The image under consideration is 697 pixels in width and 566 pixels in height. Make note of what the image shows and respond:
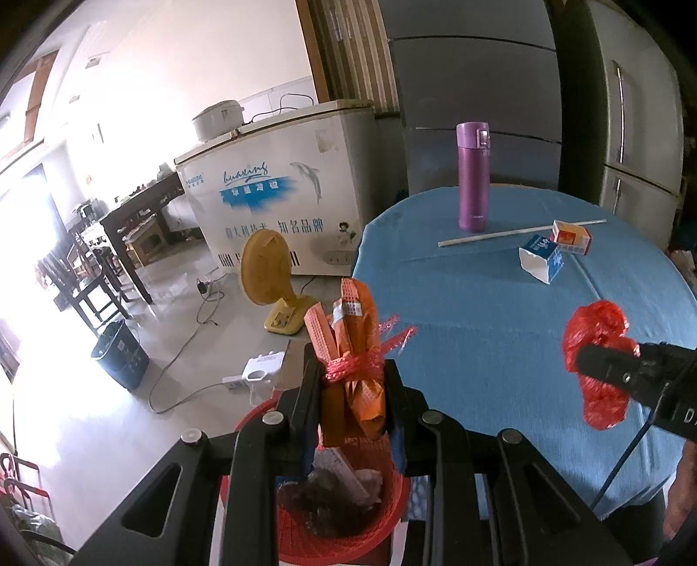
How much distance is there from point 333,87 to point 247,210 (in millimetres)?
966

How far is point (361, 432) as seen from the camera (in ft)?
0.304

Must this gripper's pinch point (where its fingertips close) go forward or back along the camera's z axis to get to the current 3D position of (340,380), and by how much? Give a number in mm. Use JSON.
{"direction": "back", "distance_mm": 30}

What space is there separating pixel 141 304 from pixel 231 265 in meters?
1.016

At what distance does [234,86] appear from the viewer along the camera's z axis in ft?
4.382

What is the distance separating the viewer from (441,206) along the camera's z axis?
0.608m

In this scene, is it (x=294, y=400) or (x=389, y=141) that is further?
(x=389, y=141)

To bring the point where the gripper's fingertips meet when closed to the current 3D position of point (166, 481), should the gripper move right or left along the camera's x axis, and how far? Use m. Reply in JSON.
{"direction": "left", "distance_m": 0.049}

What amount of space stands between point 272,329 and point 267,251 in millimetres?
373

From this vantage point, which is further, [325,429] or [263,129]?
[263,129]

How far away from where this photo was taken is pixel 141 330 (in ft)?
4.833

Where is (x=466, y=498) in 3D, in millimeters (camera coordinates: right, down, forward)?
(28, 47, 45)

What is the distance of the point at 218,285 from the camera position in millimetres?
1677

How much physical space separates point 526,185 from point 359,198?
0.682 m

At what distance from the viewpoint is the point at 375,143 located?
1.234 meters

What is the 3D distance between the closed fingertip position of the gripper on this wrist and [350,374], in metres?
0.031

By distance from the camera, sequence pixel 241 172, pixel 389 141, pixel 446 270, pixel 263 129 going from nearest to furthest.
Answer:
pixel 446 270, pixel 263 129, pixel 241 172, pixel 389 141

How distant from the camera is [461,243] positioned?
0.467m

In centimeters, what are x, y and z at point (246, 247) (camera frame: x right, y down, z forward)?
(-41.4, -20.8, 101.9)

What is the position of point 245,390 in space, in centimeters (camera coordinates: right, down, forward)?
(-43.3, 38.7, 102.4)

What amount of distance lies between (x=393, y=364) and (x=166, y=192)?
240.7 centimetres

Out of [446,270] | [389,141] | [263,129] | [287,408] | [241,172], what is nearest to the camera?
[287,408]

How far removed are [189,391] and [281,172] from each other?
1.099m

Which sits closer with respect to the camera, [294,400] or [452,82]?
[294,400]

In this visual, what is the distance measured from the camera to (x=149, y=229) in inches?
93.44

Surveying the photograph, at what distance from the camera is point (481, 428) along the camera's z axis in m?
0.220

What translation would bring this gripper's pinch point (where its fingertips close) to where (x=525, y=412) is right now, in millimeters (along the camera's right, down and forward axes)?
(186, 85, 85)
